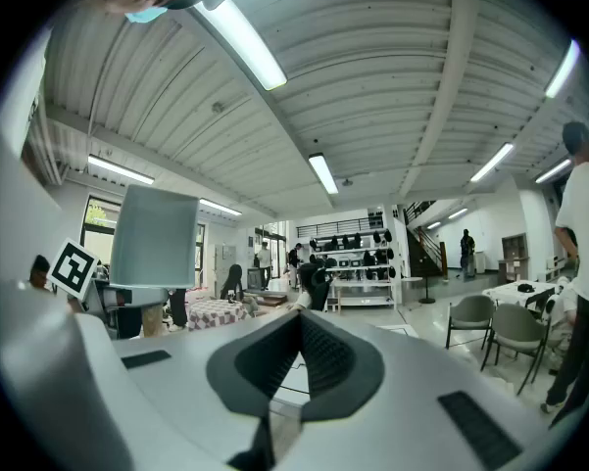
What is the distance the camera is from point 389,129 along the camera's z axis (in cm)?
158.2

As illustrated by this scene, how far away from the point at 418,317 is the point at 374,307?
3.599 feet

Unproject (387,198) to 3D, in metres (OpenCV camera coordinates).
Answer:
(2.594, -1.051, 3.628)

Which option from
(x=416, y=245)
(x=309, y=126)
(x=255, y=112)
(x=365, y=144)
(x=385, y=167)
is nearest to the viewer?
(x=255, y=112)

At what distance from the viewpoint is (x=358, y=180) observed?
3071 millimetres

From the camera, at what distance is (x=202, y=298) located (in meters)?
3.943

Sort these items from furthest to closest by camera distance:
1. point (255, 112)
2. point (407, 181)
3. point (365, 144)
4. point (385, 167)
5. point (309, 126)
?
point (407, 181)
point (385, 167)
point (365, 144)
point (309, 126)
point (255, 112)

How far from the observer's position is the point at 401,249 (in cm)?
487.2

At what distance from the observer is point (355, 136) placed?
181.5 centimetres

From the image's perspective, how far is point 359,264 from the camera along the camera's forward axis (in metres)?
3.416

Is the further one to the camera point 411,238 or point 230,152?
point 411,238

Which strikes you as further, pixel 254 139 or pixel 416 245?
pixel 416 245

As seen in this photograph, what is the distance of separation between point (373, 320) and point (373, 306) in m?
0.912

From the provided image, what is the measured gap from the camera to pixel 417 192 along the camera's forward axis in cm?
324.4

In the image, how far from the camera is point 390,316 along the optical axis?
8.053ft

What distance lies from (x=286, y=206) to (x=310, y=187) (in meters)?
1.266

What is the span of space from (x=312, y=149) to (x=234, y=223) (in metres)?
4.086

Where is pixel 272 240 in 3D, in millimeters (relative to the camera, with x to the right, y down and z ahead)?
(-781, 178, 5316)

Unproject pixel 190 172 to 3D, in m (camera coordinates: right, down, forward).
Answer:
(-1.978, -1.183, 2.382)

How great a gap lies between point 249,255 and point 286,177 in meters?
3.381

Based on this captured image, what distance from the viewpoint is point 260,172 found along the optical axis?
274.7 cm

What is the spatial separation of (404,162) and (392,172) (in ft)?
1.353

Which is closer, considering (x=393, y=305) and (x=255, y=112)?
(x=255, y=112)
